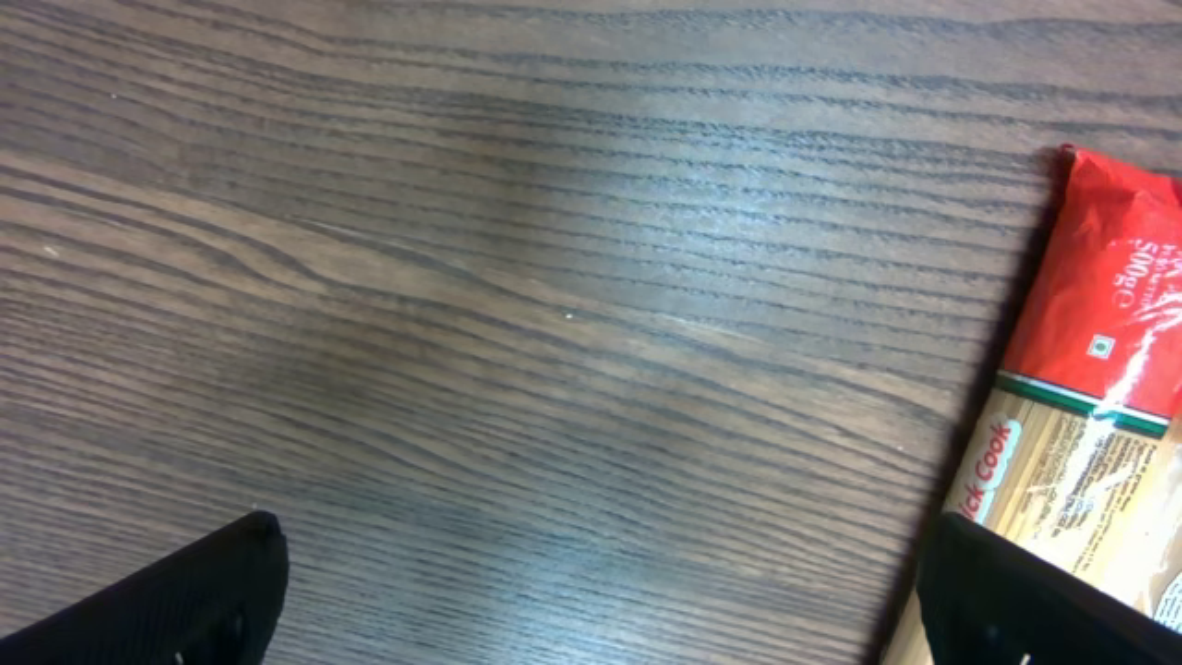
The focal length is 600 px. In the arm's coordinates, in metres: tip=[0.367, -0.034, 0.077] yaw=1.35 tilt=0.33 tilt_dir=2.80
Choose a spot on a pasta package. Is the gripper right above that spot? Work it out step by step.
Pasta package: pixel (1068, 477)
Where the gripper would land: (579, 409)
Error right in the image ≈ 0.137 m
Error up in the image ≈ -0.013 m
Image right, in the arm's axes = (cos(yaw), sin(yaw)) = (cos(1.35), sin(1.35)) = (0.219, 0.976)
Image up, in the arm's axes = (-sin(yaw), cos(yaw)) = (-0.976, 0.219)
Move = error right × image right + error up × image up = 0.137 × (0.219, 0.976) + (-0.013) × (-0.976, 0.219) = (0.043, 0.131) m
Target = tip + move = (0.367, -0.034) + (0.043, 0.131) = (0.410, 0.097) m
Distance to move = √(0.043² + 0.131²) = 0.138 m
Lined up (within 0.02 m)? 0.138 ≥ 0.02, so no
